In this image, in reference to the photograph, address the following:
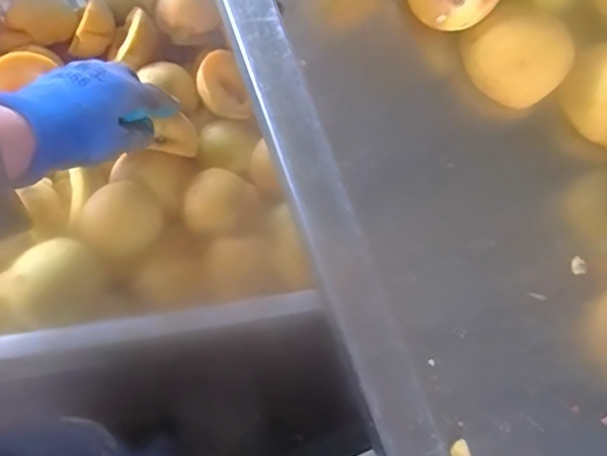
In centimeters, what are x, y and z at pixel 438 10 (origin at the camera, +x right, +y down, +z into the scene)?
(8.4, -13.5, 33.7)

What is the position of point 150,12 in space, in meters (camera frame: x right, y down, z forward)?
(-0.153, -0.215, 0.540)

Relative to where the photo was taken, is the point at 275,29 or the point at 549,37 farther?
the point at 549,37

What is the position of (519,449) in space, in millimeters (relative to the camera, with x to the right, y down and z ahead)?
(110, 112, 278)

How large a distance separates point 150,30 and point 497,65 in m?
0.332

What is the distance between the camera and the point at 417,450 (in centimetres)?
22.1

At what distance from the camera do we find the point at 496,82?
331 mm

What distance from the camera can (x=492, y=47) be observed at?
32.6cm

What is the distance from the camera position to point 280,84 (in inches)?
10.68

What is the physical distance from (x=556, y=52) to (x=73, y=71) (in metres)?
0.315

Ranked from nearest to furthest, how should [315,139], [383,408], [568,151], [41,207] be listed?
1. [383,408]
2. [315,139]
3. [568,151]
4. [41,207]

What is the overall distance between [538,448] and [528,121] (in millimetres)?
203

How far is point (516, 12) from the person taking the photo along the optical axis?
32.7 cm

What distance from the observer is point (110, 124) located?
384 mm

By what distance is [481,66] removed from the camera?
334 mm

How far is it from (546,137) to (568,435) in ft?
0.606

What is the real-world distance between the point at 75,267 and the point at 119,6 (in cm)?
26.5

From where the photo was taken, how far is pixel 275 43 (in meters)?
0.278

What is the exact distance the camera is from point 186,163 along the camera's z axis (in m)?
0.494

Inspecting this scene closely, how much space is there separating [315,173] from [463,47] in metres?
0.154

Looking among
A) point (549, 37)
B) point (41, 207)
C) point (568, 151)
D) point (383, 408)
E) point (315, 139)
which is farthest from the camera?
point (41, 207)

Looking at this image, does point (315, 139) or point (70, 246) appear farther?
point (70, 246)
